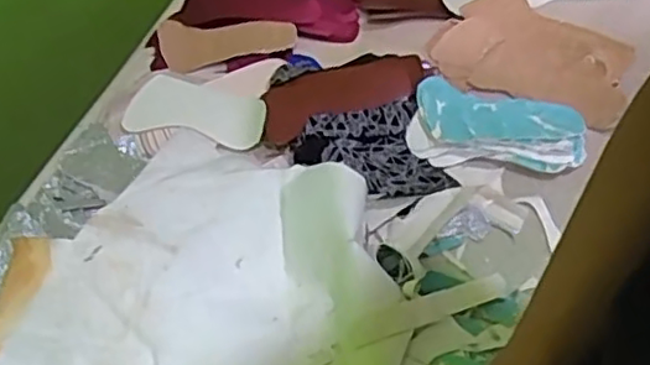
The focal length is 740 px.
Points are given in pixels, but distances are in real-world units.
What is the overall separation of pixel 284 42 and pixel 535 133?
0.317 meters

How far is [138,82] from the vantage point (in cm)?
86.8

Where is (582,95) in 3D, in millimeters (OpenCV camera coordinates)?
(286, -96, 836)

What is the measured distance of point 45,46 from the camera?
1.267 m

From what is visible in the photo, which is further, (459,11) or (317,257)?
(459,11)

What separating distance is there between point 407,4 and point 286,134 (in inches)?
11.00

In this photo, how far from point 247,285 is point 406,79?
0.995 feet

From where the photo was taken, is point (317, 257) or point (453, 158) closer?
point (317, 257)

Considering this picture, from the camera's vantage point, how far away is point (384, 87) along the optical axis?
837 mm

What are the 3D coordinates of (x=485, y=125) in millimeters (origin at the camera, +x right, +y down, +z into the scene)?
(169, -60, 784)

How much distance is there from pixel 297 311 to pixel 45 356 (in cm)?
22.5

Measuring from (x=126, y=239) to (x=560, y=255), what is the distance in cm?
40.2

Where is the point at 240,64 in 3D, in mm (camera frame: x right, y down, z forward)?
(-98, -137, 868)

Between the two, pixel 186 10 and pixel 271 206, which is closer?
pixel 271 206

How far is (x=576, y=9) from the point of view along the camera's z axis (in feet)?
3.150

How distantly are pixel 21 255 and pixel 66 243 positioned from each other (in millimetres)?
45

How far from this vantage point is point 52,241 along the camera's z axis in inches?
27.01

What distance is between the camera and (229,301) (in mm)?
669

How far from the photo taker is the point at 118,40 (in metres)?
1.415

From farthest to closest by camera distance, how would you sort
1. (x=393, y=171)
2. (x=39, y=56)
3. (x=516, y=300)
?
1. (x=39, y=56)
2. (x=393, y=171)
3. (x=516, y=300)

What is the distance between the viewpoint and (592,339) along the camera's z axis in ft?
1.473

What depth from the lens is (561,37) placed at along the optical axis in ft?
2.861

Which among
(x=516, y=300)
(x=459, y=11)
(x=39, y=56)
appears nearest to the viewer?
(x=516, y=300)
